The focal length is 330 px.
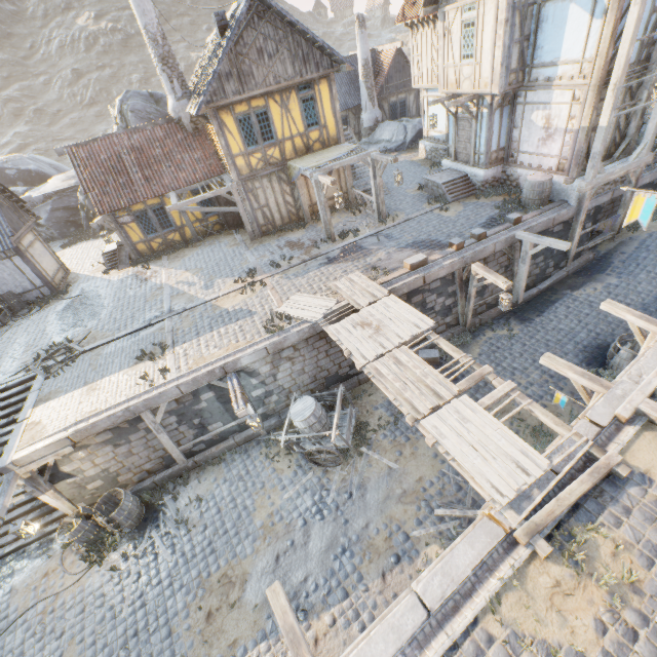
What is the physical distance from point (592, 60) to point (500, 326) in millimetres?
9251

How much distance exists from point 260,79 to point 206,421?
1376 centimetres

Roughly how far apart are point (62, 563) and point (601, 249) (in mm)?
23329

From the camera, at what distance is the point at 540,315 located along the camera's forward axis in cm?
1341

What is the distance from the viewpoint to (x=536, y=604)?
4.74 meters

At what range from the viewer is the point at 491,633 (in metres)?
4.61

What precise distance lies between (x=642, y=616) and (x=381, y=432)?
23.0 ft

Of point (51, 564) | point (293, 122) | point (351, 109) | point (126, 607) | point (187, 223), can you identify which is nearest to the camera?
point (126, 607)

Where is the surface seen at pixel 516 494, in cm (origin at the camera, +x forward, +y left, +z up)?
(564, -323, -284)

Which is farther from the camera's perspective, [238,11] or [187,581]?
[238,11]

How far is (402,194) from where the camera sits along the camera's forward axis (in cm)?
1781

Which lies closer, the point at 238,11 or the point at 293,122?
the point at 238,11

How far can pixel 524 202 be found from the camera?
44.8ft

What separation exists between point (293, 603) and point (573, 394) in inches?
401

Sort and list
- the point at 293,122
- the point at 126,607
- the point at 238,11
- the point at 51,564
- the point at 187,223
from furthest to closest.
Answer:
the point at 187,223 > the point at 293,122 > the point at 238,11 > the point at 51,564 > the point at 126,607

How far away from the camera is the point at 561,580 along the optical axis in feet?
16.0

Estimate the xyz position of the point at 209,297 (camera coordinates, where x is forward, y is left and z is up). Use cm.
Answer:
(1357, 490, 129)

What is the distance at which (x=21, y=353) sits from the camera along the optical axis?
13.5 metres

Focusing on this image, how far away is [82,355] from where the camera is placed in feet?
40.7

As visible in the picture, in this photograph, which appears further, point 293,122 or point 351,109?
point 351,109

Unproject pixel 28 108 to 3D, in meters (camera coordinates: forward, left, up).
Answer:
(57.19, 52.27, 38.33)

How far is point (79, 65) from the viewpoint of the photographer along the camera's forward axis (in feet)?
216

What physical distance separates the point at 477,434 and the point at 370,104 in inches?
1071
